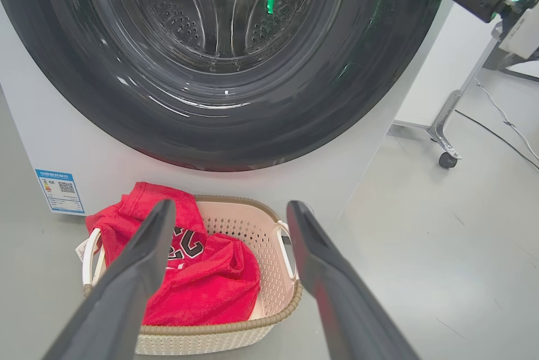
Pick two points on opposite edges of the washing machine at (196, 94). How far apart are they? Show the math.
Real size ≈ 59.2 cm
Endpoints: (4, 94), (405, 94)
Size in pixels = 405 - 4 = 401 px
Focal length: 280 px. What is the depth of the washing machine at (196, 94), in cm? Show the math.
Distance from the camera = focal length * real size / size in pixels = 280 * 59.2 / 401 = 41.3 cm
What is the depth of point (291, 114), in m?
0.388
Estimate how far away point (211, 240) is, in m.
0.495
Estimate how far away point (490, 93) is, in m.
2.039
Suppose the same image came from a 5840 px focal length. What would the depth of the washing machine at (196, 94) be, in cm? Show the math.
Distance from the camera = focal length * real size / size in pixels = 5840 * 59.2 / 401 = 862.2 cm
